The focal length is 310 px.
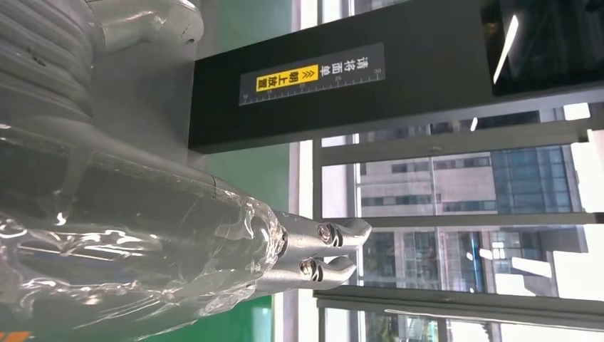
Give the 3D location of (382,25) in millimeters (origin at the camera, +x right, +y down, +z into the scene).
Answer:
(93, -171, 349)

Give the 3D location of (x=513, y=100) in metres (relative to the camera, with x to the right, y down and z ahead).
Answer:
(0.199, -0.070, 0.286)

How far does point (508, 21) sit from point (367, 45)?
0.139 metres

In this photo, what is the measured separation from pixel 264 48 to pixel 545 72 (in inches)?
12.45

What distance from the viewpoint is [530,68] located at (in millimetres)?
284

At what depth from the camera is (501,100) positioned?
289 mm

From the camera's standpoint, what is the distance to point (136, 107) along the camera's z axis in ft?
1.229

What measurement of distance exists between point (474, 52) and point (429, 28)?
54mm

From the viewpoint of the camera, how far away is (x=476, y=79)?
0.983ft

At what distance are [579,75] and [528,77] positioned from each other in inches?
1.45

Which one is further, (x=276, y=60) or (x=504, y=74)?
(x=276, y=60)

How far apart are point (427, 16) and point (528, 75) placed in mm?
119

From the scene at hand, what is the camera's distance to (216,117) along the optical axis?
1.413 ft

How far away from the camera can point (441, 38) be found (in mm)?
320

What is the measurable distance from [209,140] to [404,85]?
26.6 cm

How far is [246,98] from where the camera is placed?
41.4cm

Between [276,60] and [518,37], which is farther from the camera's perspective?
[276,60]

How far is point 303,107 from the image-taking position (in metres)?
0.375

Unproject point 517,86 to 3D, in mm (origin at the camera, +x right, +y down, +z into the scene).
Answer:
(203, -83, 285)

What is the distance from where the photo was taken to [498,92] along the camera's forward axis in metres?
0.290
